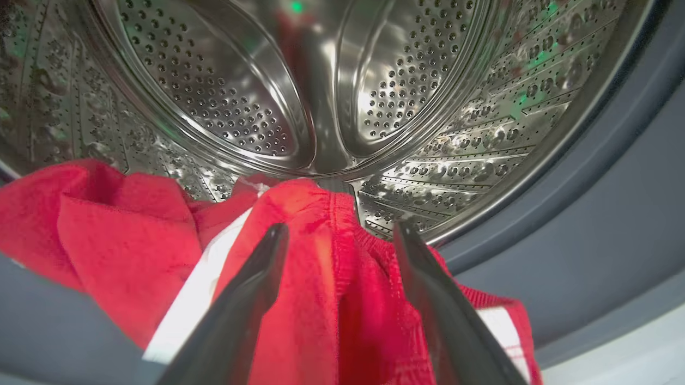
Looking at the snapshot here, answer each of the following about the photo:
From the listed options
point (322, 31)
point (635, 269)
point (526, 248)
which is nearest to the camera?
point (635, 269)

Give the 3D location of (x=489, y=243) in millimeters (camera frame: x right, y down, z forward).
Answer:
(70, 25, 125)

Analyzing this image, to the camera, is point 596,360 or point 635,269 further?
point 596,360

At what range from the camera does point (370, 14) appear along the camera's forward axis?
0.320 m

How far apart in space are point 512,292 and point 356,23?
331mm

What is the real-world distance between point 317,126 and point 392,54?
136 mm

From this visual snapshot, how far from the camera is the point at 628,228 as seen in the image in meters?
0.083

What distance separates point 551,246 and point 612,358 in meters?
0.070

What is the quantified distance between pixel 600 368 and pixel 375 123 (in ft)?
1.091

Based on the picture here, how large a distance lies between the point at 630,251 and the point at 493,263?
48 mm

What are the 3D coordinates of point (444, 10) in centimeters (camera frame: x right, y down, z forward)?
(11.5, -20.5, 30.3)

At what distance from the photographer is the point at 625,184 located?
3.44 inches

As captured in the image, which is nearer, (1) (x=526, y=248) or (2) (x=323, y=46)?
(1) (x=526, y=248)

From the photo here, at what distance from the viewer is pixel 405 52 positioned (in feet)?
1.118

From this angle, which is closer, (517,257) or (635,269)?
(635,269)

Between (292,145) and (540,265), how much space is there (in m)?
0.350

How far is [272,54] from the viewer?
1.127ft

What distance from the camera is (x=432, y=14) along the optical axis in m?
0.309

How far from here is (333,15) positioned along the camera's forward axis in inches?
12.36

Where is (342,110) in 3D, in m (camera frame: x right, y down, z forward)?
(0.000, -0.115, 0.381)

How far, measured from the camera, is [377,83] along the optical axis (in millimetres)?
366

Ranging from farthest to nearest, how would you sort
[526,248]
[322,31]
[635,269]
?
[322,31]
[526,248]
[635,269]

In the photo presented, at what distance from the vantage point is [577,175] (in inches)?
4.04
